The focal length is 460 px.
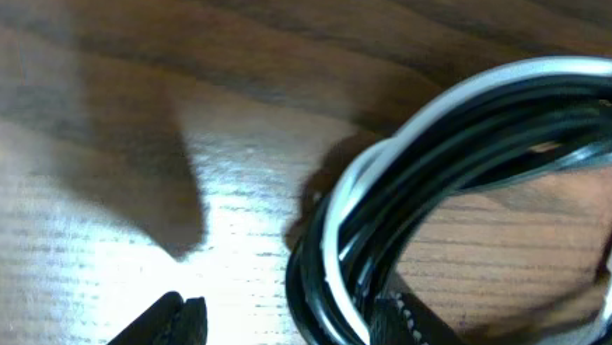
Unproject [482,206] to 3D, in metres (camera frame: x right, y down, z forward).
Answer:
(0.044, 0.009, 0.116)

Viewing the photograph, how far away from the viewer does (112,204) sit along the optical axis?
96 mm

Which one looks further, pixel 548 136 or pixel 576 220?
pixel 576 220

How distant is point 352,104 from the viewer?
0.317 ft

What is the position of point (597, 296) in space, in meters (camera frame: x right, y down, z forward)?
(0.088, 0.037, 0.140)

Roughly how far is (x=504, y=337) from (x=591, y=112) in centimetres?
7.8

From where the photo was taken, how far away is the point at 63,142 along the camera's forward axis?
8.8 centimetres

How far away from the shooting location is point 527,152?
0.095 meters

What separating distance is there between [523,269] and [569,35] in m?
0.064

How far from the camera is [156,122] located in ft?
0.295

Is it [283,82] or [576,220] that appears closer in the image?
[283,82]

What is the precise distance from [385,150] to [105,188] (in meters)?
0.059

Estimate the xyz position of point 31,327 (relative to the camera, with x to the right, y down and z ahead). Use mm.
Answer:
(-65, 36, 105)

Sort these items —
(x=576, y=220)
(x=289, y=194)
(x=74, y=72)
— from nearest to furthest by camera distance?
(x=74, y=72), (x=289, y=194), (x=576, y=220)

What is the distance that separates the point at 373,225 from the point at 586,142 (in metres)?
0.045

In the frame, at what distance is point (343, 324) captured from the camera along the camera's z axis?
10.2 cm

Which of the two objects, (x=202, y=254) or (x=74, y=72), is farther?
(x=202, y=254)

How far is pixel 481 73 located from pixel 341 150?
33 millimetres

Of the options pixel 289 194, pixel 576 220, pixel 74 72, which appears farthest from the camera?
pixel 576 220

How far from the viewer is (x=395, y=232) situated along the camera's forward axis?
0.320 feet

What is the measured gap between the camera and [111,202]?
0.313 ft

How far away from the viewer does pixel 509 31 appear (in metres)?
0.097

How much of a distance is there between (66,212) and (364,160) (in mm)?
64
